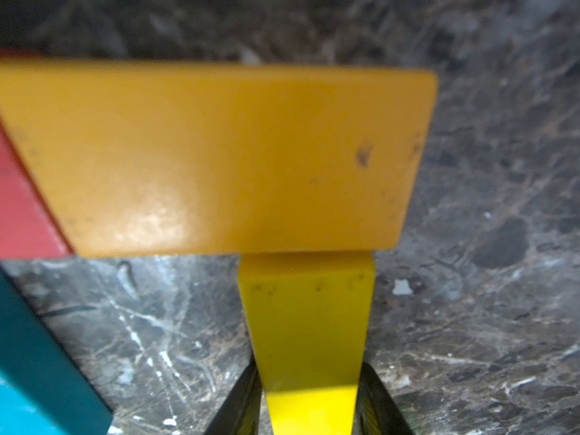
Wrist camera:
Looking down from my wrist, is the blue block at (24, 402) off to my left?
yes
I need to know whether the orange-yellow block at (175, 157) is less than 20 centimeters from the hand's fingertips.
yes
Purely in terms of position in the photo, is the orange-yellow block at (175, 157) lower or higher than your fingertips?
higher
